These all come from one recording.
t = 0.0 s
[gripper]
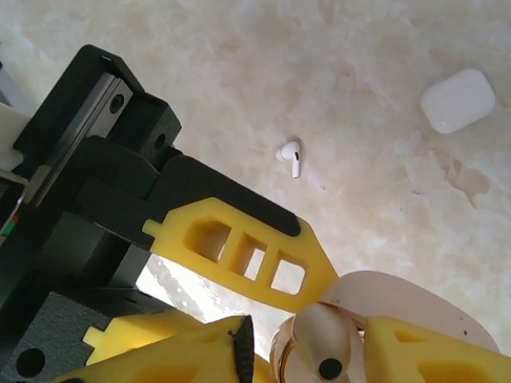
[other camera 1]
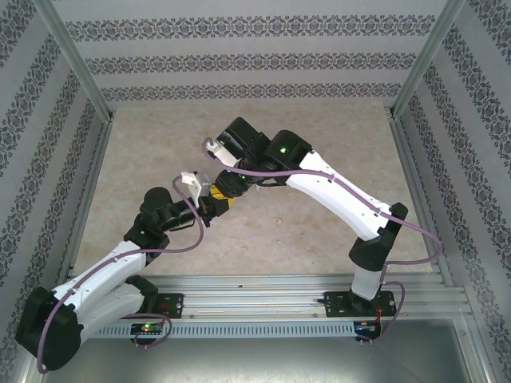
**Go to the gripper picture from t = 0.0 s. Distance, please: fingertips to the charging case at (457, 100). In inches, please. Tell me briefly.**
That's about 12.2 inches.

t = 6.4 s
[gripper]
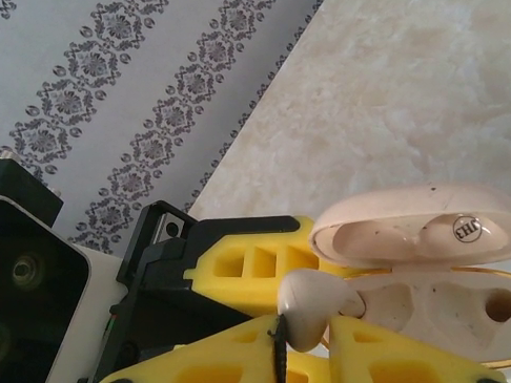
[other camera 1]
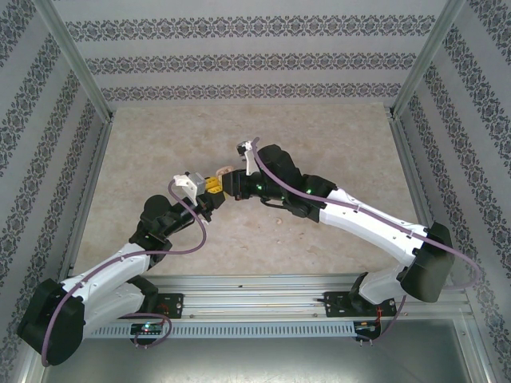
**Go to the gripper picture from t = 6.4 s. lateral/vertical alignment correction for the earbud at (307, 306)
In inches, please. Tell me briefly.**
0.0 inches left and 0.3 inches up.

